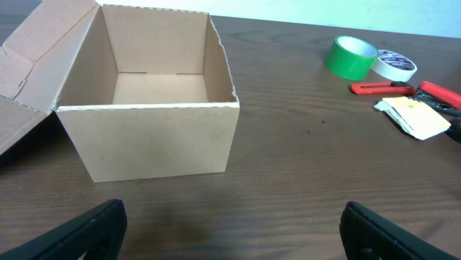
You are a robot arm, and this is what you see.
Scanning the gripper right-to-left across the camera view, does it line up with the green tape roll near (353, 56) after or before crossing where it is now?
before

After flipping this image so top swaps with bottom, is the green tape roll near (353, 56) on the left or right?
right

